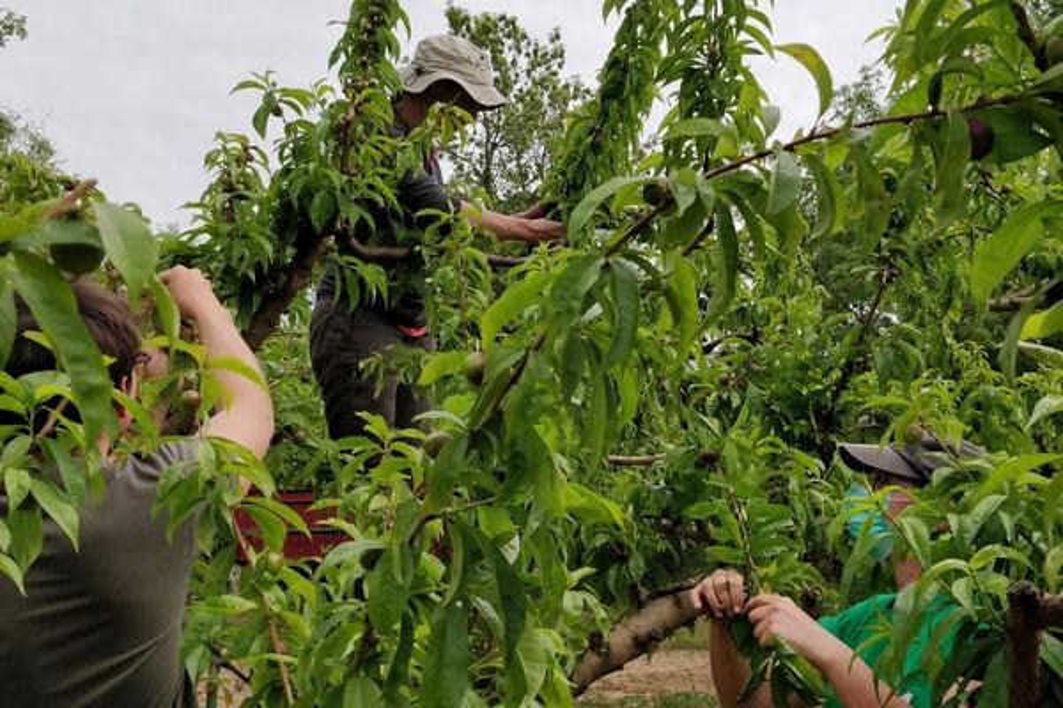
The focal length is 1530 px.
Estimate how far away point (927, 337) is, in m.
4.18
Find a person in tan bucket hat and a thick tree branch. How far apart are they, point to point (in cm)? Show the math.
Person in tan bucket hat: pixel (406, 227), depth ≈ 385.4 cm
Thick tree branch: pixel (411, 253), depth ≈ 379.8 cm
Gap in the image plane ≈ 7.3 cm
Depth gap = 385.4 - 379.8 = 5.6 cm
Total distance = sqrt(gap in the image plane^2 + depth gap^2) = sqrt(7.3^2 + 5.6^2) = 9.2 cm
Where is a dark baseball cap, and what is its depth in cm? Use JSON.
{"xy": [906, 457], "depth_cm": 333.4}
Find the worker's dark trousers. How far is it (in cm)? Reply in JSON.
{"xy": [346, 376], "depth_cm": 396.5}
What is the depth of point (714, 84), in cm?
336.2
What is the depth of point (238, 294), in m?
3.48
